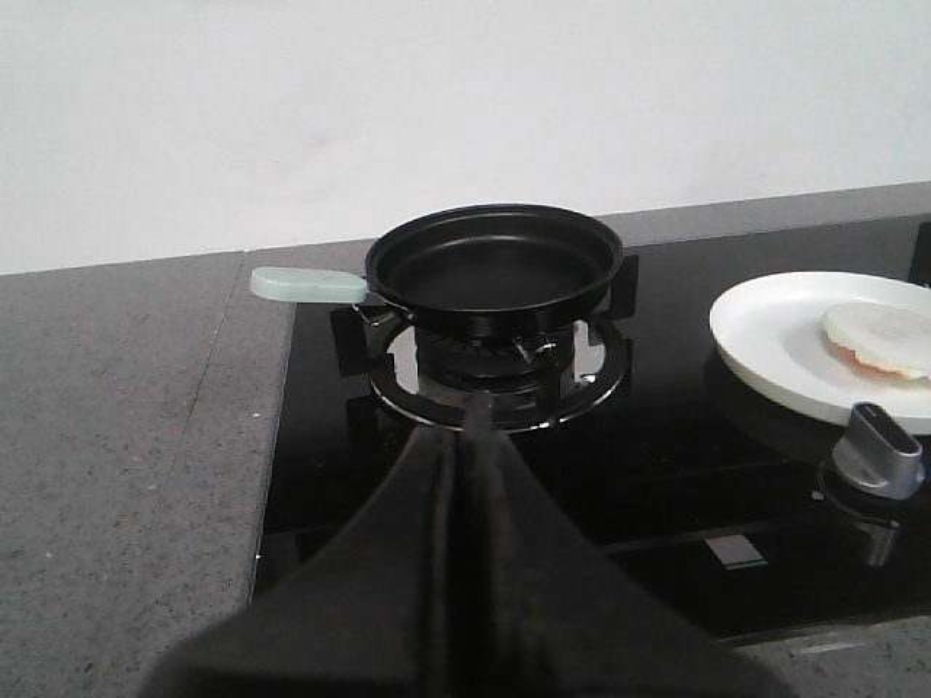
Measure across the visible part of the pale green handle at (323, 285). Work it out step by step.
Real size ≈ 6.2 cm
Opposite edges: (250, 282), (366, 288)
Size in the image = √((366 - 250)² + (288 - 282)²) = 116 px
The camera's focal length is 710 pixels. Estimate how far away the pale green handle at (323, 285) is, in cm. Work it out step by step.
Distance = focal length · real size / size in the image = 710 · 6.2 / 116 = 37.9 cm
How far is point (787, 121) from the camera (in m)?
0.75
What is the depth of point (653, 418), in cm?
44.1
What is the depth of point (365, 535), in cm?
8.2
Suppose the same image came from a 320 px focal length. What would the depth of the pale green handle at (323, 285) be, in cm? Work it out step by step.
Distance = focal length · real size / size in the image = 320 · 6.2 / 116 = 17.1 cm
